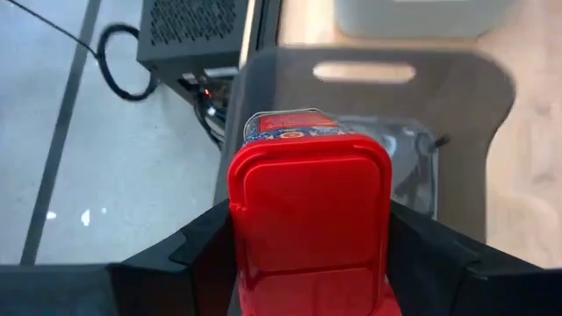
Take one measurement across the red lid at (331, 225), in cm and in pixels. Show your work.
True size ~ 4.5 cm
Edges: (234, 225), (387, 225)
Apparent size = 387 - 234 = 153 px
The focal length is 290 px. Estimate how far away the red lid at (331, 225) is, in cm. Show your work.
Depth = focal length * true size / apparent size = 290 * 4.5 / 153 = 8.5 cm
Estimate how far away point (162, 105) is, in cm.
121.1
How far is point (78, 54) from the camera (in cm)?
134.4
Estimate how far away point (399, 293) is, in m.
0.086
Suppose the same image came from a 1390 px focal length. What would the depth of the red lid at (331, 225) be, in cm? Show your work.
Depth = focal length * true size / apparent size = 1390 * 4.5 / 153 = 40.9 cm
